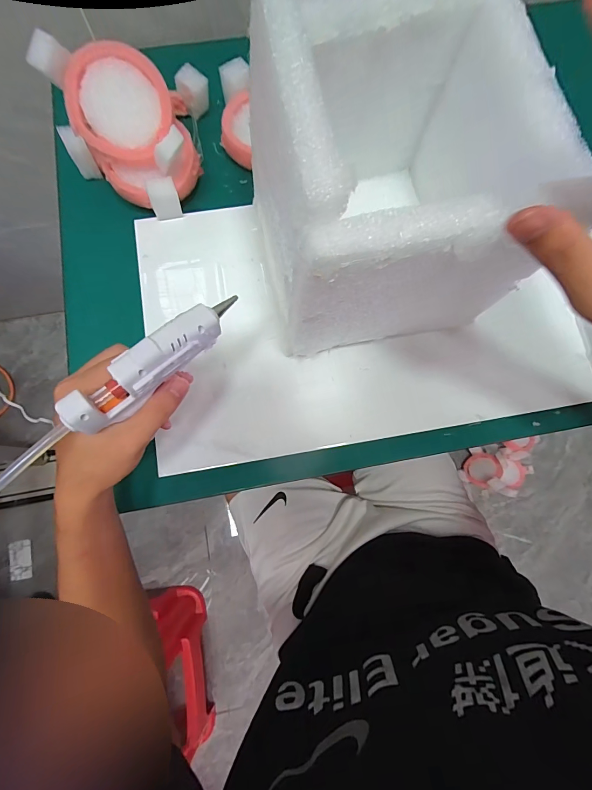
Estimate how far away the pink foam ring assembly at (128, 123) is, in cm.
38.3
